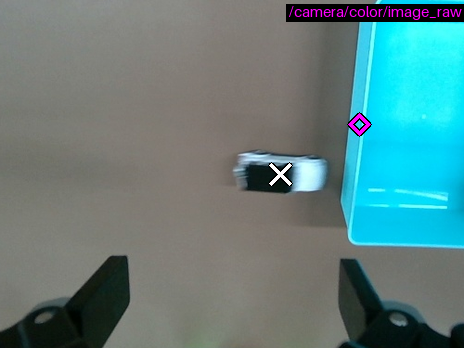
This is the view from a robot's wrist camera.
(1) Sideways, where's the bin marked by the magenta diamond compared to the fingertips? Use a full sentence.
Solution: The lateral move that lines the hand up with the bin marked by the magenta diamond is 0.138 meters right.
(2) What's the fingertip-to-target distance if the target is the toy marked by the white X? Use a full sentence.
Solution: From the fingertips, the distance to the toy marked by the white X comes to 0.351 meters.
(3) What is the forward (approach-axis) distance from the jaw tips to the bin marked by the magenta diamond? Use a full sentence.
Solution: The forward distance from the fingertips along the gripper's axis to the bin marked by the magenta diamond is 0.297 meters.
